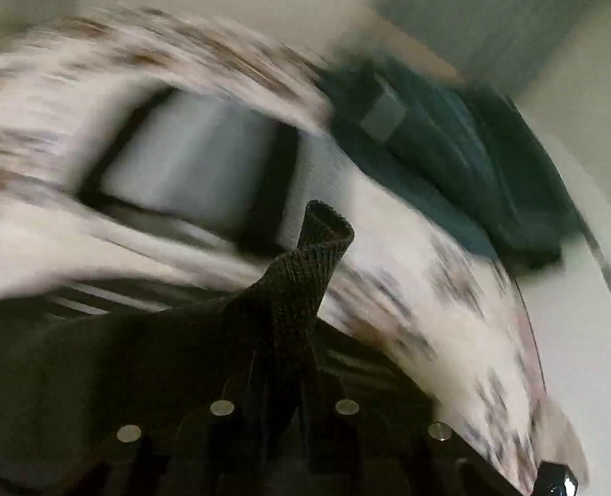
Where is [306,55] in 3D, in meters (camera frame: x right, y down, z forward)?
(0.019, -0.717, 0.950)

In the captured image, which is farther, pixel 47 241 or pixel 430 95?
pixel 430 95

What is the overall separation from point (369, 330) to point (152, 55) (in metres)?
0.679

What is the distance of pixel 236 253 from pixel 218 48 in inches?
26.03

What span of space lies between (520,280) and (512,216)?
1.036 feet

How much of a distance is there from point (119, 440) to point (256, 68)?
797 millimetres

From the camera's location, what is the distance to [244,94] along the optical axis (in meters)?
0.537

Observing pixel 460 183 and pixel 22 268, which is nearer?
pixel 22 268

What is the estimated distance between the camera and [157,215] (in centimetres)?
28.7

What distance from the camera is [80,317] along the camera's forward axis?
189mm

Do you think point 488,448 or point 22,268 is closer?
point 22,268

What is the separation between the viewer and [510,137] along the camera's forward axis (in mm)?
694

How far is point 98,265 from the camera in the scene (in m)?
0.227

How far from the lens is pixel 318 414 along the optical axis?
7.7cm

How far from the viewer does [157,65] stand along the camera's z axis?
47.4 centimetres

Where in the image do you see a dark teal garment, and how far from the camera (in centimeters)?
(450, 143), 58.9 centimeters

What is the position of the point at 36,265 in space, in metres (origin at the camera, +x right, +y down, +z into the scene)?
(-0.242, 0.011, 0.190)

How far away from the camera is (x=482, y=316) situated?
54.8 cm
